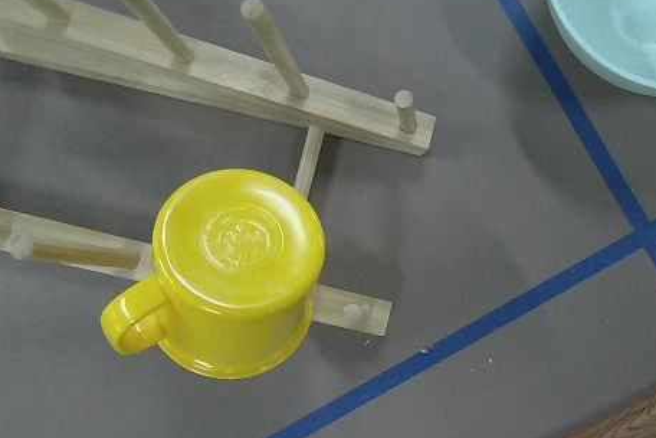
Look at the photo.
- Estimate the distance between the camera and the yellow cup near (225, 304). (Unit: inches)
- 9.8 inches
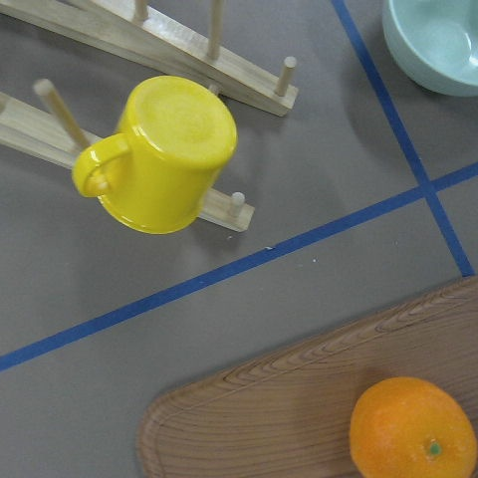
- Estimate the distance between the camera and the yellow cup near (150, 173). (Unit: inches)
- 9.9 inches
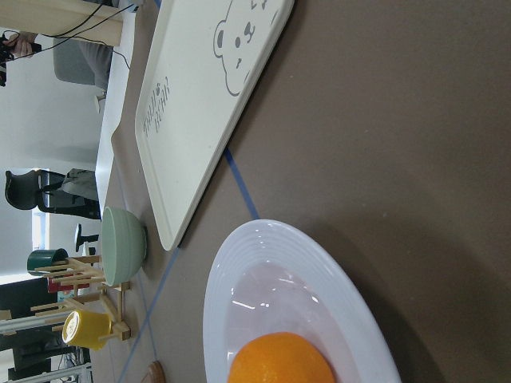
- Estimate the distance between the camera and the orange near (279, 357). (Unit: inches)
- 8.9 inches
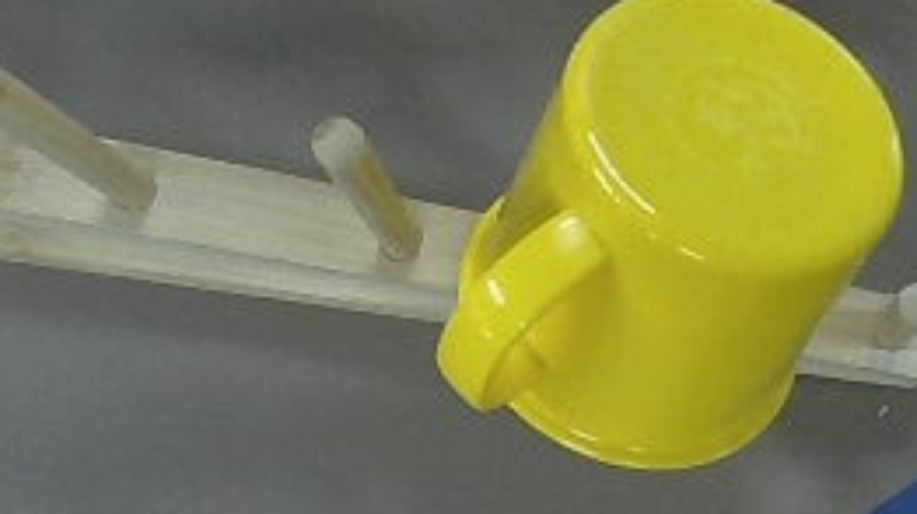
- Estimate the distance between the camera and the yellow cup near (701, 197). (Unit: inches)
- 11.1 inches
